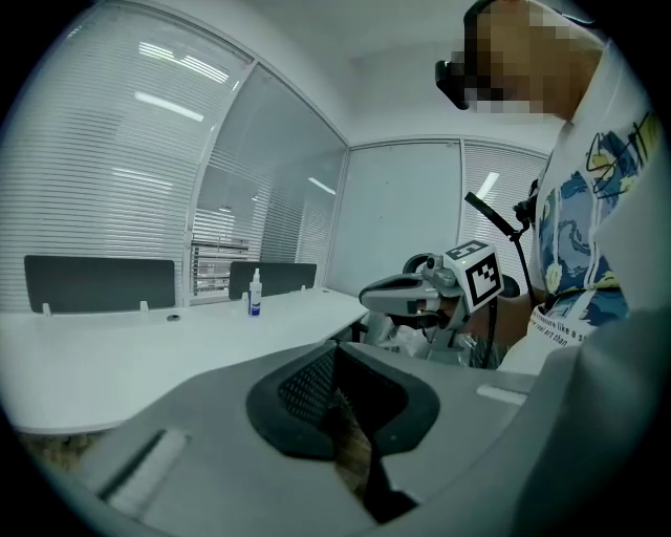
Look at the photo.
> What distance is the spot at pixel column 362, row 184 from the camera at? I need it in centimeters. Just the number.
149
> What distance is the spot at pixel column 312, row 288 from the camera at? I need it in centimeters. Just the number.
150
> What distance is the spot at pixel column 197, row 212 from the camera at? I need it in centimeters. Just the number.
63
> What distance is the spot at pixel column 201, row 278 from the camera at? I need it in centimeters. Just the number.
71
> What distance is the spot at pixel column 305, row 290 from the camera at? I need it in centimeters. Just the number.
141
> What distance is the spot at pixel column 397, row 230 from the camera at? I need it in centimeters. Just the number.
132
